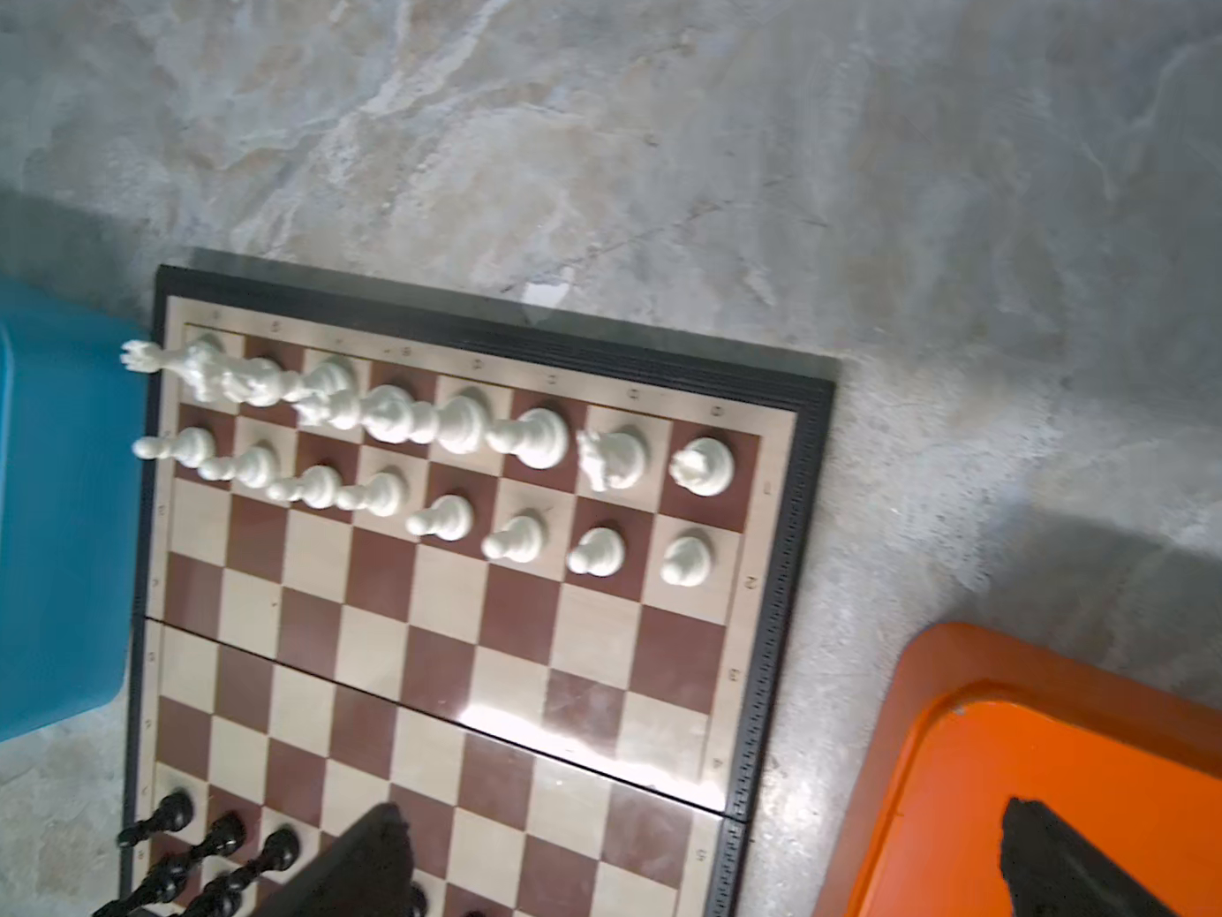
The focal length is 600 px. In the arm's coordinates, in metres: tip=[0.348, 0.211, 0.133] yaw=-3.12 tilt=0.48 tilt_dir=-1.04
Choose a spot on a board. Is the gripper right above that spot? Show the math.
Board: at (454, 652)
Where the gripper would land: (776, 637)
Gap right in the image ≈ -0.125 m
Gap up in the image ≈ -0.013 m
Image right, in the arm's axes = (cos(yaw), sin(yaw)) = (cos(-3.12), sin(-3.12)) = (-1.000, -0.022)
Image up, in the arm's axes = (-sin(yaw), cos(yaw)) = (0.022, -1.000)
Move = gap right × image right + gap up × image up = -0.125 × (-1.000, -0.022) + (-0.013) × (0.022, -1.000) = (0.125, 0.016) m
Goal = tip + move = (0.348, 0.211) + (0.125, 0.016) = (0.473, 0.227) m
Distance to move = √(0.125² + 0.016²) = 0.126 m
Lined up (within 0.02 m)? 0.126 ≥ 0.02, so no
